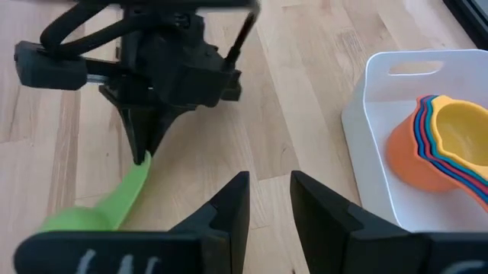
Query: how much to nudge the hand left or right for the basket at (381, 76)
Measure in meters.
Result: The lateral shift required before the jaws line up with the basket at (381, 76) is 0.133 meters to the right.
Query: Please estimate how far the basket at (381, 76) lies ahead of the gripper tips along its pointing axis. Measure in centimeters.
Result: To be level with the basket at (381, 76), the gripper must still advance 16.8 centimeters.
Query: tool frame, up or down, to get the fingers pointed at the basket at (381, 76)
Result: To aim directly at the basket at (381, 76), the end effector must shift, in its own frame, up.
